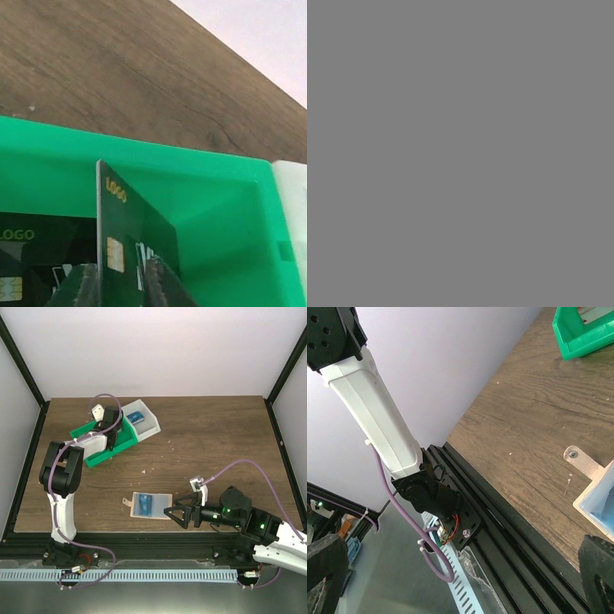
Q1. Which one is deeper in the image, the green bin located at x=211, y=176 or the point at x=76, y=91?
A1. The point at x=76, y=91.

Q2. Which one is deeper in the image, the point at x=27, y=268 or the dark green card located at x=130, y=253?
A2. The point at x=27, y=268.

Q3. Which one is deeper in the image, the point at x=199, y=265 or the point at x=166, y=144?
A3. The point at x=166, y=144.

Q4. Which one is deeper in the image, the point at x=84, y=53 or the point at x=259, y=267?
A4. The point at x=84, y=53.

